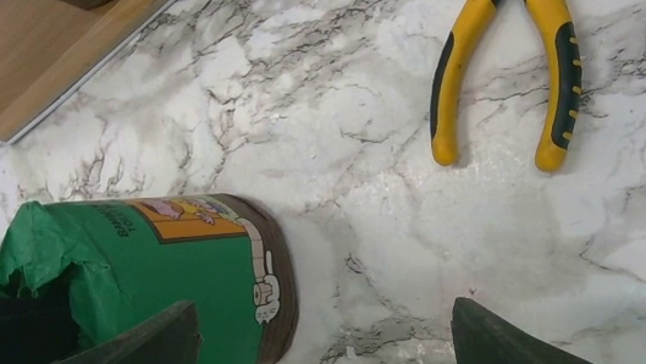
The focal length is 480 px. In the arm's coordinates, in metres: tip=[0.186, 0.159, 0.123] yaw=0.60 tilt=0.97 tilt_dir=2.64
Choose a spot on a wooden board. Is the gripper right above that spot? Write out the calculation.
Wooden board: at (39, 42)
Spot straight below the gripper: (451, 278)
Gap right in the picture ≈ -0.352 m
Gap up in the picture ≈ 0.186 m
Picture right, in the arm's axes = (cos(yaw), sin(yaw)) = (cos(0.60), sin(0.60)) = (0.825, 0.565)
Picture up, in the arm's axes = (-sin(yaw), cos(yaw)) = (-0.565, 0.825)
Move = gap right * picture right + gap up * picture up = -0.352 * (0.825, 0.565) + 0.186 * (-0.565, 0.825) = (-0.395, -0.045) m
Goal = tip + move = (0.186, 0.159) + (-0.395, -0.045) = (-0.209, 0.114) m
Length of the move = sqrt((-0.395)^2 + (-0.045)^2) = 0.398 m
Lined up (within 0.02 m)? 0.398 >= 0.02, so no
